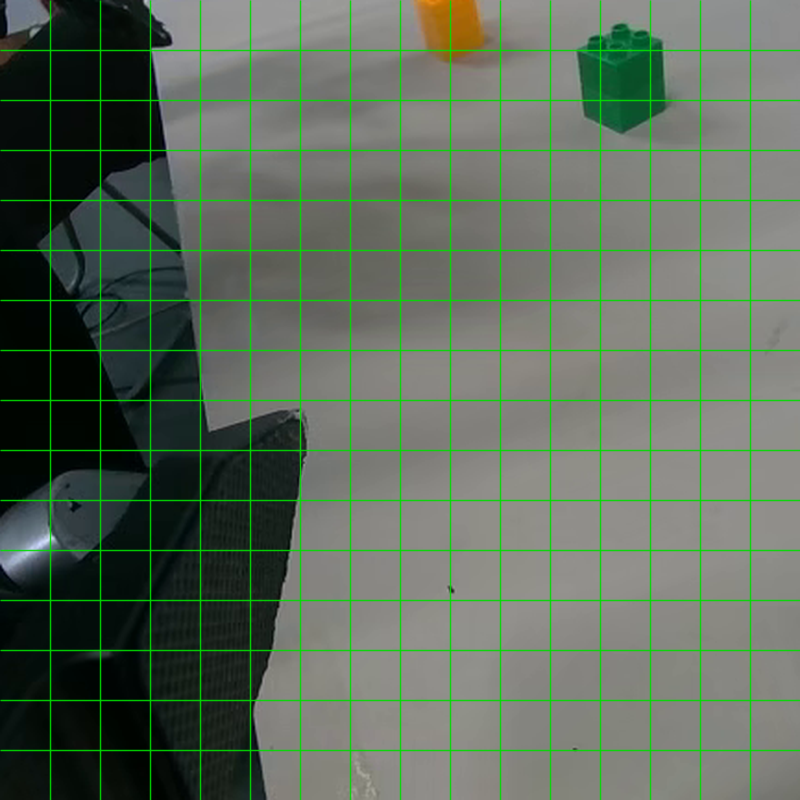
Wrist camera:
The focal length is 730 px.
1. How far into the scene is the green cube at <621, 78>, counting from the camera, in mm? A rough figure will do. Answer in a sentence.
The green cube at <621, 78> lies at roughly 347 mm from the camera.
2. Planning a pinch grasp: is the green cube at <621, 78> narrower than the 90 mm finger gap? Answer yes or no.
yes
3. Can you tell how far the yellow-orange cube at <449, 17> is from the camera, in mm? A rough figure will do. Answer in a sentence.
From the lens, the yellow-orange cube at <449, 17> is about 447 mm away.
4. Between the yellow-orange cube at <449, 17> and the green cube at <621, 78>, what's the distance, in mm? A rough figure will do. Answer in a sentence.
A string stretched from the yellow-orange cube at <449, 17> to the green cube at <621, 78> would measure 153 mm.
